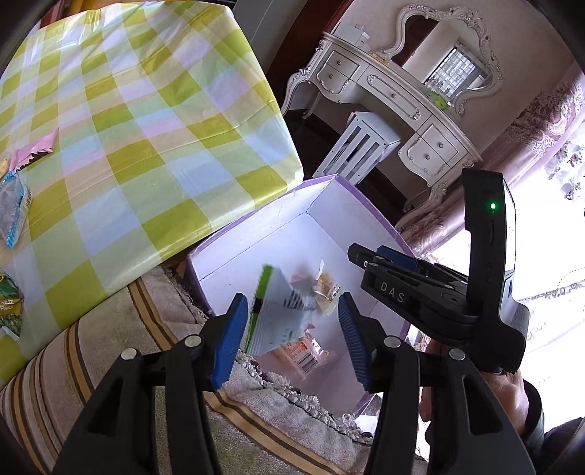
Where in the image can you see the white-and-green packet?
(280, 318)

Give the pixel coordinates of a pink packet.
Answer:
(35, 152)

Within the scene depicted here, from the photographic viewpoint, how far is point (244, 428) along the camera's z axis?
0.09 m

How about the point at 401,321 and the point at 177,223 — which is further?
the point at 401,321

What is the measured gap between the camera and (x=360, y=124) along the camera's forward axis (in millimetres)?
970

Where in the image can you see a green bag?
(10,307)

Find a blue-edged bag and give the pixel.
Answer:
(13,212)

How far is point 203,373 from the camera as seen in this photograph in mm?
63

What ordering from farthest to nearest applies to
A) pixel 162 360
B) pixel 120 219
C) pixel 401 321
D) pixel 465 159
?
pixel 465 159 → pixel 401 321 → pixel 120 219 → pixel 162 360

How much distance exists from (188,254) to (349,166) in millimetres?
1120

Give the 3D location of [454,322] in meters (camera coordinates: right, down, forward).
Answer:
(0.083, 0.041, 0.090)

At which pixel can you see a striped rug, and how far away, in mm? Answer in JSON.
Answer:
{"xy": [110, 337], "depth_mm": 96}

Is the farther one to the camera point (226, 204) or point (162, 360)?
point (226, 204)

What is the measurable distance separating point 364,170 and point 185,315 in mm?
1145

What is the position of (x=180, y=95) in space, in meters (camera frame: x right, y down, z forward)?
(-0.167, -0.218, 0.250)

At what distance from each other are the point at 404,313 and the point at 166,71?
436mm

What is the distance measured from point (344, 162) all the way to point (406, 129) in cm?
47.7

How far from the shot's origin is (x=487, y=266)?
87 millimetres

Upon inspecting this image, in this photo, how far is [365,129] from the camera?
97.0cm

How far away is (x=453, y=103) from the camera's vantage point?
39.24 inches

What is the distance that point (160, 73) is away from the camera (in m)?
0.24

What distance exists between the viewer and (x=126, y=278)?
140 mm

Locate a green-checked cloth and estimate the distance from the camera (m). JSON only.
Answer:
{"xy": [139, 121], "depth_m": 0.209}
